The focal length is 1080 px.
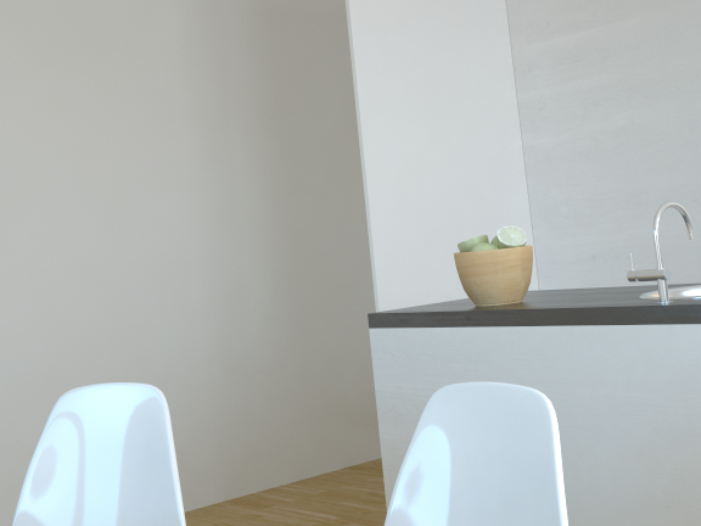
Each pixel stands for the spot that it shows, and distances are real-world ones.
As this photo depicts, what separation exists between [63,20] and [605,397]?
3368 mm

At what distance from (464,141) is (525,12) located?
2.26 feet

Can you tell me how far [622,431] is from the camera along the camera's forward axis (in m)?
2.38

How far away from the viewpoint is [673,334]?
2.26 meters

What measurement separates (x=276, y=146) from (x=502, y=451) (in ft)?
13.3

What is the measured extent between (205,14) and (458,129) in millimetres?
1601

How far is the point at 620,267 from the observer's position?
14.7 ft

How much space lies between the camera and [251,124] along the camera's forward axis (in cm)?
550

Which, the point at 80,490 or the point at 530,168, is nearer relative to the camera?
the point at 80,490

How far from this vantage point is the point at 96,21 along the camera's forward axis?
4.94 m

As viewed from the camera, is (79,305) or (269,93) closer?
(79,305)

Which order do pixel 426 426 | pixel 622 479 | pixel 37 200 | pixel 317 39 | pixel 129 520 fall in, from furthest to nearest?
1. pixel 317 39
2. pixel 37 200
3. pixel 622 479
4. pixel 129 520
5. pixel 426 426

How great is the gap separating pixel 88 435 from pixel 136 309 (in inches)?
109

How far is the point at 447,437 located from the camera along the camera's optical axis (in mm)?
1783

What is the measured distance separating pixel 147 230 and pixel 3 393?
98cm

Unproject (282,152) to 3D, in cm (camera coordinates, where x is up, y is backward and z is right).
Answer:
(58, -563, -35)

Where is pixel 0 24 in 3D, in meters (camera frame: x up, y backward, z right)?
(1.04, -4.63, -1.54)

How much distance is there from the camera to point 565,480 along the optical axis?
2510mm

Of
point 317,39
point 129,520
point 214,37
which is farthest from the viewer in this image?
point 317,39

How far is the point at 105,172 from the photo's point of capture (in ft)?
16.2

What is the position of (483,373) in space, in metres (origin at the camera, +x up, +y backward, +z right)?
(-0.26, -2.67, 0.32)

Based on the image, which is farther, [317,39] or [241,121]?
[317,39]

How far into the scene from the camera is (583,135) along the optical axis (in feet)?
14.9
